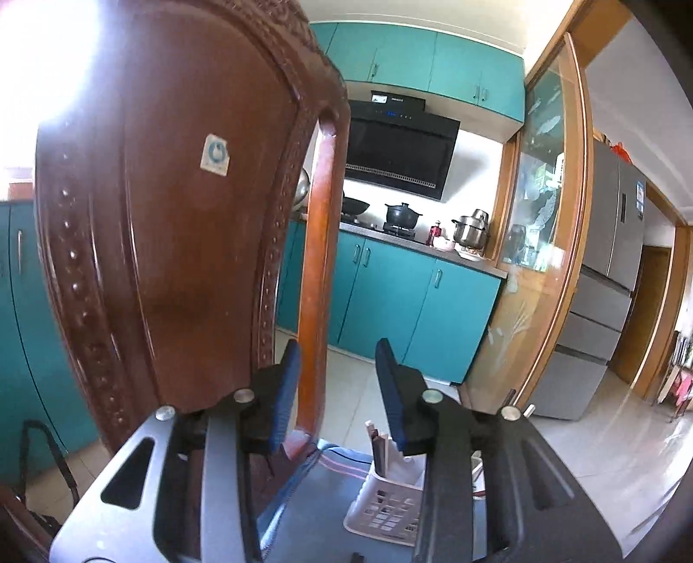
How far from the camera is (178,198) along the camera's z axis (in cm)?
11.9

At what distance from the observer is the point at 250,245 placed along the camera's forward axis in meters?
0.188

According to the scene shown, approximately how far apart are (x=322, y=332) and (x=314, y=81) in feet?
0.936

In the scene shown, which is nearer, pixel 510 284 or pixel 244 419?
pixel 244 419

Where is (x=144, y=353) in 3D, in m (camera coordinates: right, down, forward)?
(-0.100, 0.038, 0.109)

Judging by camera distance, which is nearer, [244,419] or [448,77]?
[244,419]

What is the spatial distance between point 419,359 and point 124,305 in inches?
64.18

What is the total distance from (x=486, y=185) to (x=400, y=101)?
908 mm

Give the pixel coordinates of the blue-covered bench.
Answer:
[321,512]

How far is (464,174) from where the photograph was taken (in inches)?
69.72

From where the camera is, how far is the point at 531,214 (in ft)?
3.747

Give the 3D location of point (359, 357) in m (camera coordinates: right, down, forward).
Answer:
(0.149, 0.489, 1.633)

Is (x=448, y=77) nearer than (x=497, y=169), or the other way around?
(x=448, y=77)

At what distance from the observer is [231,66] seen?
12.4 centimetres

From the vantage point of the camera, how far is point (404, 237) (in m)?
1.686

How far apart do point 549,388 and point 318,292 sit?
171.5 cm

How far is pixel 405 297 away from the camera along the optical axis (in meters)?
1.492

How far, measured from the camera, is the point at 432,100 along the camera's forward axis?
1.416 meters
